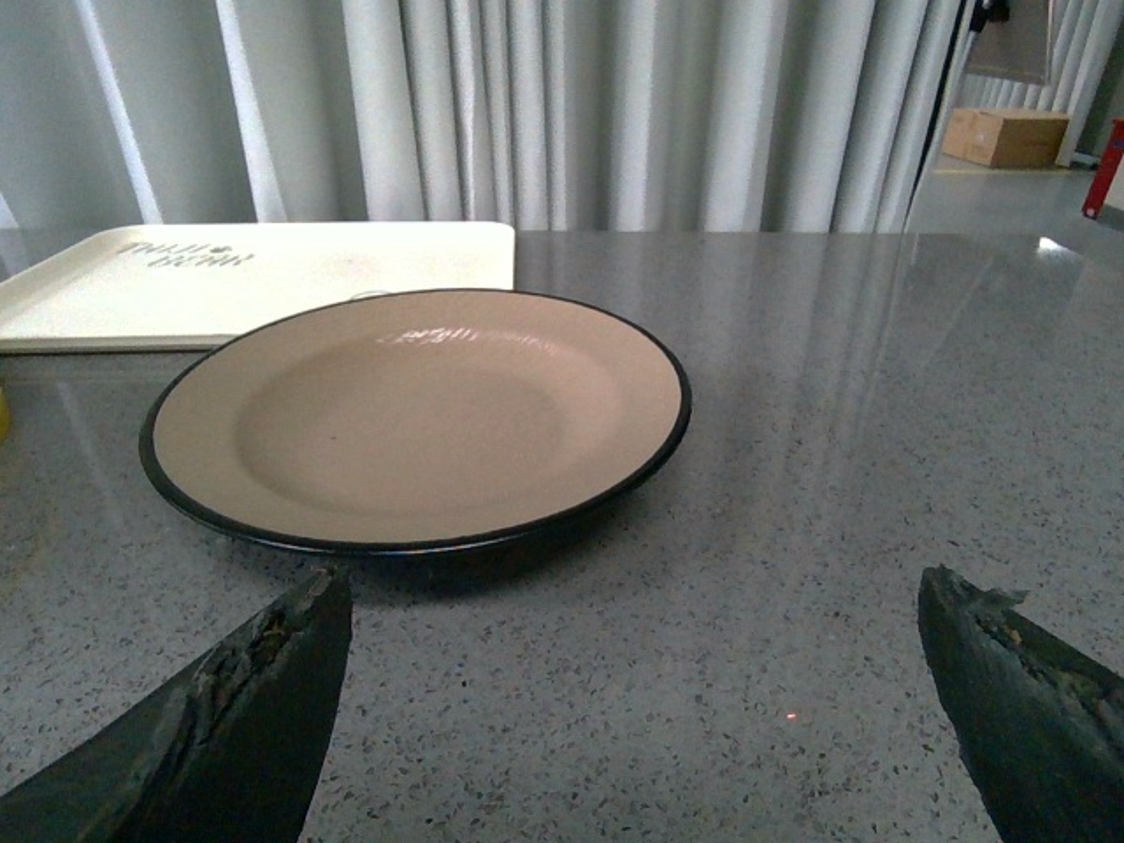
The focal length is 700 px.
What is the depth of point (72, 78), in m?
0.674
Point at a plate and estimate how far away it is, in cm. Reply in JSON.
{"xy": [439, 420], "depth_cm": 33.9}
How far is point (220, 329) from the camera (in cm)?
47.9
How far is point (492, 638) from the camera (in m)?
0.241
